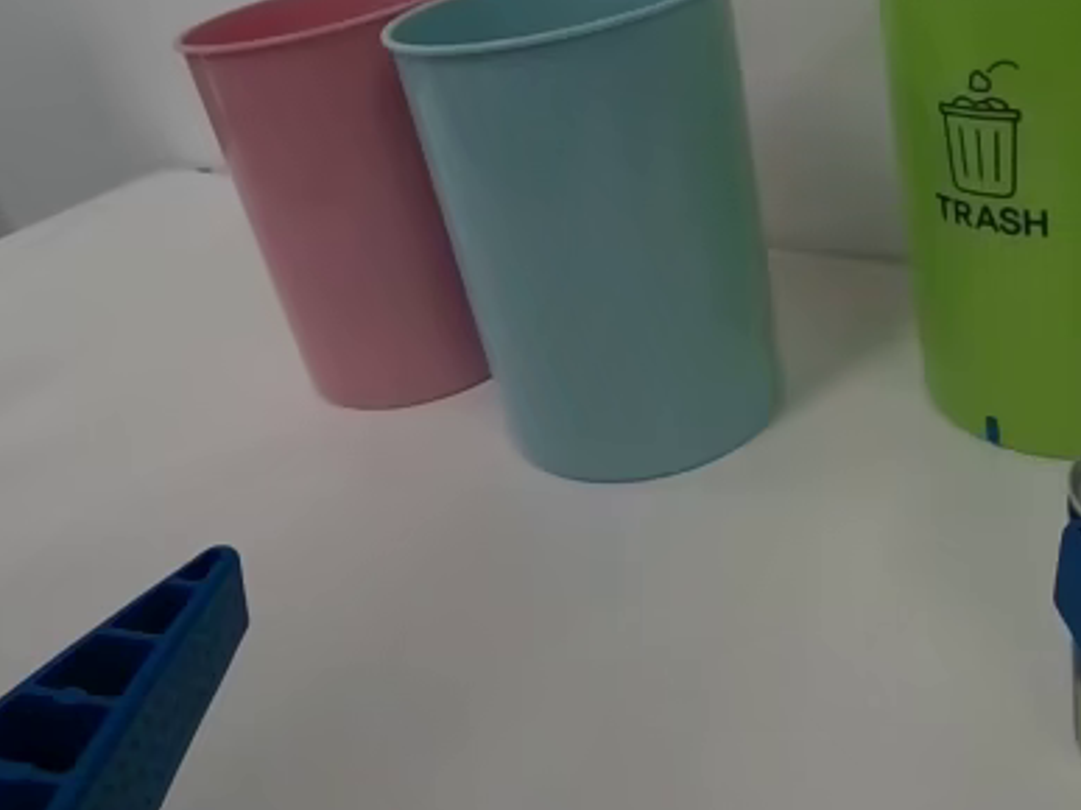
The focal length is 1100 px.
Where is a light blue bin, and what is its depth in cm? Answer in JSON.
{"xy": [593, 177], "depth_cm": 46.2}
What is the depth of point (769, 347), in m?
0.557
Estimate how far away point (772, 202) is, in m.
0.725
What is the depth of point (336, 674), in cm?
44.7
